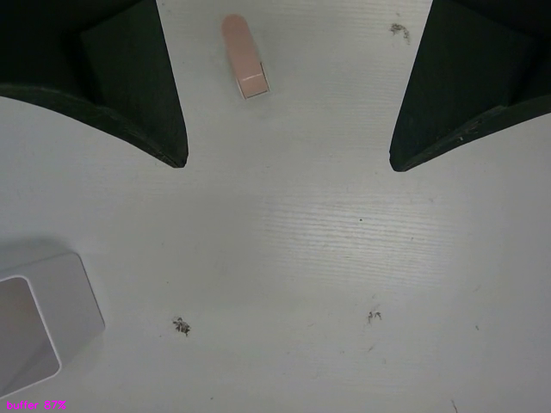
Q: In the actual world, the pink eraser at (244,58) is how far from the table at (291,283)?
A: 21.3 centimetres.
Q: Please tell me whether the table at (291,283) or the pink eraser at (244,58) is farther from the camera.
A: The table.
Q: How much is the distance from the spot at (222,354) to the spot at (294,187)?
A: 19.2 centimetres.
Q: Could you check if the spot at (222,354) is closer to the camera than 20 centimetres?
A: No.
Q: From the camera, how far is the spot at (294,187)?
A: 32.3 centimetres.
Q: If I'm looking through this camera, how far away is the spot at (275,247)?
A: 33.2 centimetres.
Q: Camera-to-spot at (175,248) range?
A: 33.8 centimetres.
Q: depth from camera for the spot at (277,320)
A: 34.3 centimetres.
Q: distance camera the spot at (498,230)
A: 31.9 centimetres.
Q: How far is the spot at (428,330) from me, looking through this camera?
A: 33.6 centimetres.
